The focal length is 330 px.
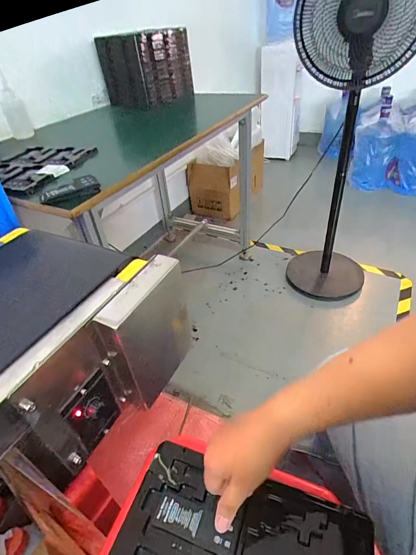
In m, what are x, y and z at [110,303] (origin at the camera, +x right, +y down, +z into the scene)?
(-0.106, 0.028, 0.352)

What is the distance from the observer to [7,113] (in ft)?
3.14

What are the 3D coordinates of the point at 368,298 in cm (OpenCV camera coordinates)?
(68.4, 9.0, 138.2)

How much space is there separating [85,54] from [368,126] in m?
1.52

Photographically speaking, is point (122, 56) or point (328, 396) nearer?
point (328, 396)

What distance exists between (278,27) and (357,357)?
2.65m

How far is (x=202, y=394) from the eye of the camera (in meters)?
1.09

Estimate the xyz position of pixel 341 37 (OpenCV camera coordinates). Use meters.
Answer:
(0.367, -0.661, 0.896)

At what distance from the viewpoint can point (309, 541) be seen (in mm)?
369

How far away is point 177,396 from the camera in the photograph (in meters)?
1.08

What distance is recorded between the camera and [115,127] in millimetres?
1371

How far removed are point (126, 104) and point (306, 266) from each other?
40.07 inches

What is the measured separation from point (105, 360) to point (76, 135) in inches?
50.48

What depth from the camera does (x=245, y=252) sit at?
1.64 metres

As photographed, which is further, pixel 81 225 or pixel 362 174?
pixel 362 174

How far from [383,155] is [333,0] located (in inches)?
50.84

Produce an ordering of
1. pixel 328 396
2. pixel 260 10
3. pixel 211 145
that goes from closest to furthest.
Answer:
1. pixel 328 396
2. pixel 211 145
3. pixel 260 10

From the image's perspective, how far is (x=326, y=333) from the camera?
1327mm

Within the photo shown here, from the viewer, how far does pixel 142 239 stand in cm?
178.6

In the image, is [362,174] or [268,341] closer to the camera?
[268,341]

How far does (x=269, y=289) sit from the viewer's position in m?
1.48

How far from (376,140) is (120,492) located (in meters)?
2.01

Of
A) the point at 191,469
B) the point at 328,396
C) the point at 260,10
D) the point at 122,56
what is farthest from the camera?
the point at 260,10
